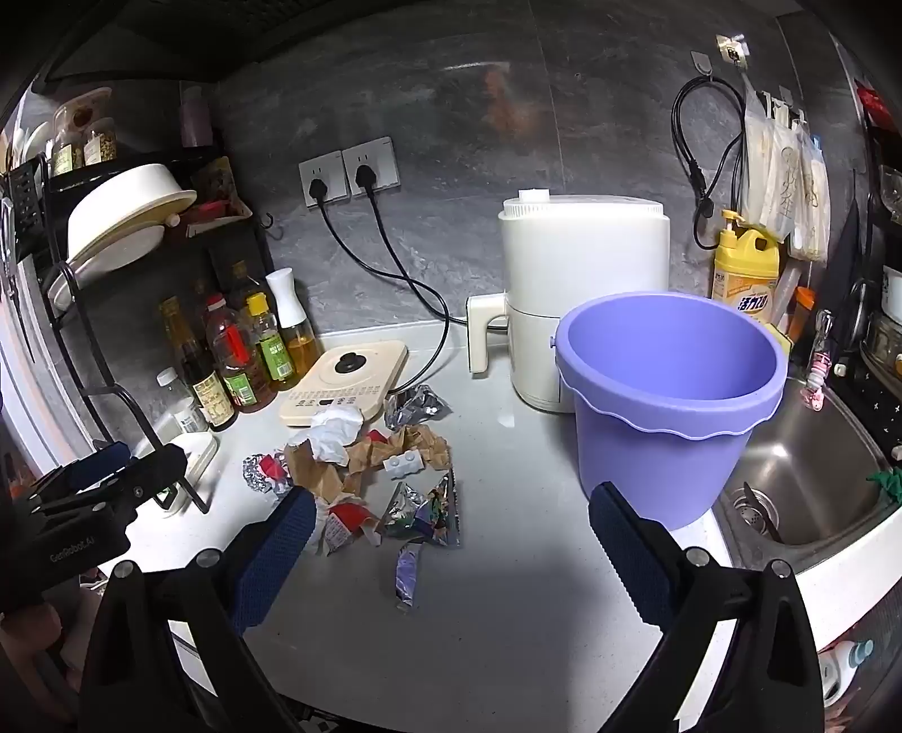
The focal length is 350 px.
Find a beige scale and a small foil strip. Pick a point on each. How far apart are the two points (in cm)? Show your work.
Beige scale: pixel (355, 375), depth ≈ 54.3 cm
Small foil strip: pixel (415, 405), depth ≈ 43.7 cm
Offset across the image ≈ 11.6 cm
Depth offset = 54.3 - 43.7 = 10.6 cm
Straight-line distance = sqrt(offset across the image^2 + depth offset^2) = sqrt(11.6^2 + 10.6^2) = 15.7 cm
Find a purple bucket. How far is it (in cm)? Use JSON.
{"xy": [671, 378], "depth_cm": 31.8}
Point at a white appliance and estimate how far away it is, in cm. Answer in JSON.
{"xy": [571, 250], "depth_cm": 30.7}
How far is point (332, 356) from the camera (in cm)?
62.2
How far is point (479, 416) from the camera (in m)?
0.453
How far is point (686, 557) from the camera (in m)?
0.062
